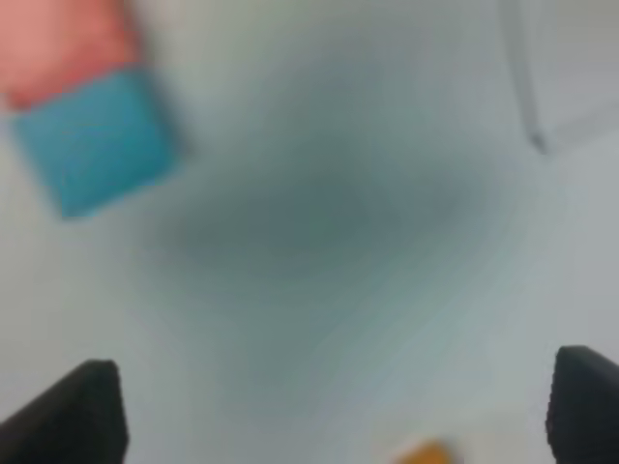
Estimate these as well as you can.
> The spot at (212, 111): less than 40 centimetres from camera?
Yep
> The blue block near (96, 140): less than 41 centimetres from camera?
Yep
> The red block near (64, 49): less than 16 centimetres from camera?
Nope
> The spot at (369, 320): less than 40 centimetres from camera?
Yep
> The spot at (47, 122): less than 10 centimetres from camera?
Nope
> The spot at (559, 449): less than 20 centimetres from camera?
Yep
